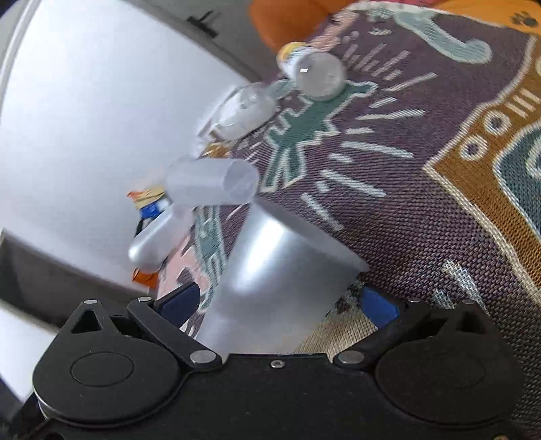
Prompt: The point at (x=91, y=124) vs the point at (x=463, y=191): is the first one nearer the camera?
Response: no

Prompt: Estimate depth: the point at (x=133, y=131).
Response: 1.4 m

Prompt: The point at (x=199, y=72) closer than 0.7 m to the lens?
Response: no

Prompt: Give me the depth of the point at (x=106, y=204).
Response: 1.7 m

